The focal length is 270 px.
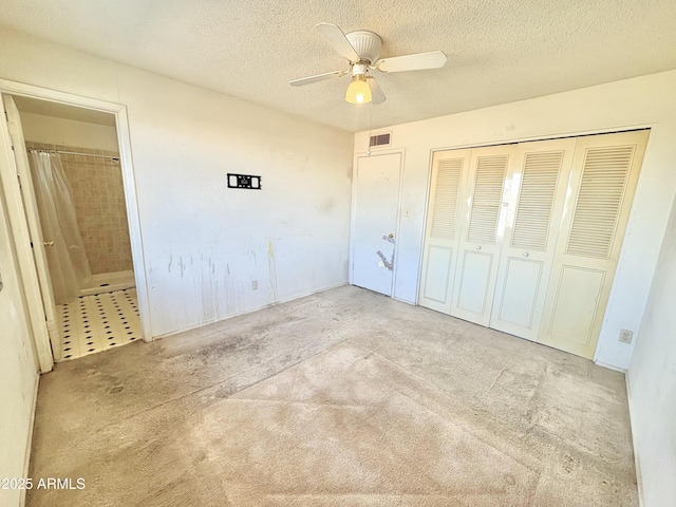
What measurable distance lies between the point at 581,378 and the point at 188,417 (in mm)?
2964

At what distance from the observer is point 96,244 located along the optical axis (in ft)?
12.8

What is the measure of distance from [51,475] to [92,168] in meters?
3.83

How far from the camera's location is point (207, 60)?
204 cm

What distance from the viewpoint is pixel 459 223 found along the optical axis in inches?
125

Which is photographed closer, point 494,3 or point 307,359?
point 494,3

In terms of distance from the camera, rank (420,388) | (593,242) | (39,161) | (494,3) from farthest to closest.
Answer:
(39,161), (593,242), (420,388), (494,3)

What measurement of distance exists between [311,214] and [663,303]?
327cm

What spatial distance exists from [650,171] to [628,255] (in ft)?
2.14

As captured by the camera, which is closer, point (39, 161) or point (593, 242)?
point (593, 242)

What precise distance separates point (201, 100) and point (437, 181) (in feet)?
8.82

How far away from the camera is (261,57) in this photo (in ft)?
6.44

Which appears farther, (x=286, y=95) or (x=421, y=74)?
(x=286, y=95)

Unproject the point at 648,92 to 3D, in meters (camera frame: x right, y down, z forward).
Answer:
(2.33, -1.21, 2.03)

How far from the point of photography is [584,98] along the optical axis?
2277mm

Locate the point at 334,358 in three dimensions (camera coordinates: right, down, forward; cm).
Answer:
(-3, 92, 237)

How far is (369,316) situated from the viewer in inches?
128

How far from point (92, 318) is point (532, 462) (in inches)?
163

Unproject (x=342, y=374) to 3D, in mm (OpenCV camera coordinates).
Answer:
(38, 963, 2156)

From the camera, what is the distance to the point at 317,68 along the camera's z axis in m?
2.11

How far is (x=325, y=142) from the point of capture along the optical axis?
3.70m

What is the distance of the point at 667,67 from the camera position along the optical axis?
1895 mm

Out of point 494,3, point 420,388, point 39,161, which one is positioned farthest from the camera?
point 39,161
